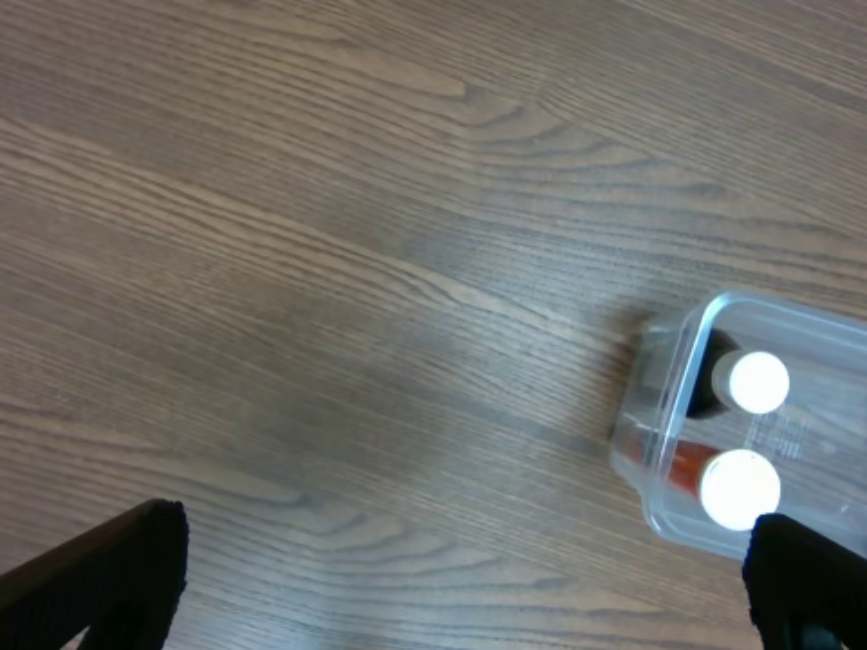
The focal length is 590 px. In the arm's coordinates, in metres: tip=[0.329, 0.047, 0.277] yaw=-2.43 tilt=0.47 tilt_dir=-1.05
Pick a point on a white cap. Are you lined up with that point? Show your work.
White cap: pixel (741, 479)
Spot straight below the gripper: (421, 381)
Error right in the image: about 0.146 m
Error up in the image: about -0.036 m
Image right, in the arm's axes = (cos(yaw), sin(yaw)) = (cos(-2.43), sin(-2.43)) = (-0.757, -0.653)
Image up, in the arm's axes = (-sin(yaw), cos(yaw)) = (0.653, -0.757)
Move = error right * image right + error up * image up = 0.146 * (-0.757, -0.653) + (-0.036) * (0.653, -0.757) = (-0.134, -0.068) m
Goal = tip + move = (0.329, 0.047) + (-0.134, -0.068) = (0.195, -0.021) m
Length of the move = sqrt((-0.134)^2 + (-0.068)^2) = 0.150 m
Lined up (within 0.02 m)? 0.150 >= 0.02, so no
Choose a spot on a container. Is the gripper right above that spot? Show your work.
Container: pixel (829, 439)
Spot straight below the gripper: (421, 381)
Error right in the image: about 0.282 m
Error up in the image: about -0.041 m
Image right, in the arm's axes = (cos(yaw), sin(yaw)) = (cos(-2.43), sin(-2.43)) = (-0.757, -0.653)
Image up, in the arm's axes = (-sin(yaw), cos(yaw)) = (0.653, -0.757)
Move = error right * image right + error up * image up = 0.282 * (-0.757, -0.653) + (-0.041) * (0.653, -0.757) = (-0.240, -0.153) m
Goal = tip + move = (0.329, 0.047) + (-0.240, -0.153) = (0.089, -0.106) m
Length of the move = sqrt((-0.240)^2 + (-0.153)^2) = 0.285 m
Lined up (within 0.02 m)? 0.285 >= 0.02, so no
